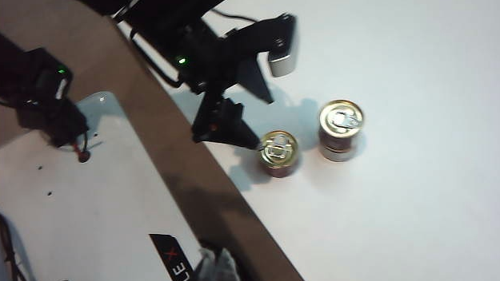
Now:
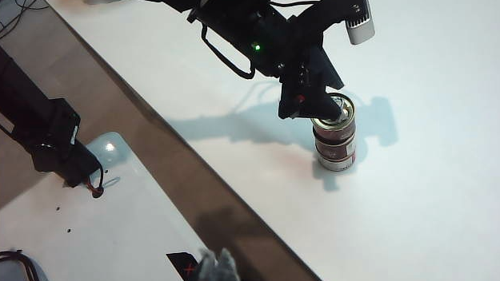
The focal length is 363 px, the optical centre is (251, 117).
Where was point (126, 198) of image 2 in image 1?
[113, 168]
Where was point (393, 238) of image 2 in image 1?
[389, 253]
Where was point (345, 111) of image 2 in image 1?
moved
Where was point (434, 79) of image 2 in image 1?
[460, 86]
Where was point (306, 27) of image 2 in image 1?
moved
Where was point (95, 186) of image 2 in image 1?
[82, 149]
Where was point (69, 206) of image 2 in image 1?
[52, 167]
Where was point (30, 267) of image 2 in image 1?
[5, 228]
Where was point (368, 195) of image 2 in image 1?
[370, 203]
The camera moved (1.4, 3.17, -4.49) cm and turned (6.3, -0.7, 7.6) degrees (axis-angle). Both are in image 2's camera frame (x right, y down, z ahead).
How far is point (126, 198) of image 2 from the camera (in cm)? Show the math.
Match in image 1: (113, 168)
Lens distortion: small
Corrected for the turn = (113, 168) rotated by (-6.3, 0.7, -7.6) degrees = (125, 227)
Parallax in y = 227 - 198 = 29 px
Pixels from centre = 227 - 117 = 110 px
Depth = (focal length * move down - pixels from centre * move ahead) / parallax = (363 * 3.17 - 110 * (-4.49)) / 29 = (1150.71 - (-493.9)) / 29 = 1644.61 / 29 = 56.7 cm
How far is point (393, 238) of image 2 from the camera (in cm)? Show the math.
Match in image 1: (389, 253)
Lens distortion: small
Corrected for the turn = (389, 253) rotated by (-6.3, 0.7, -7.6) degrees = (421, 280)
Parallax in y = 280 - 238 = 42 px
Pixels from centre = 280 - 117 = 163 px
Depth = (focal length * move down - pixels from centre * move ahead) / parallax = (363 * 3.17 - 163 * (-4.49)) / 42 = (1150.71 - (-731.87)) / 42 = 1882.58 / 42 = 44.8 cm
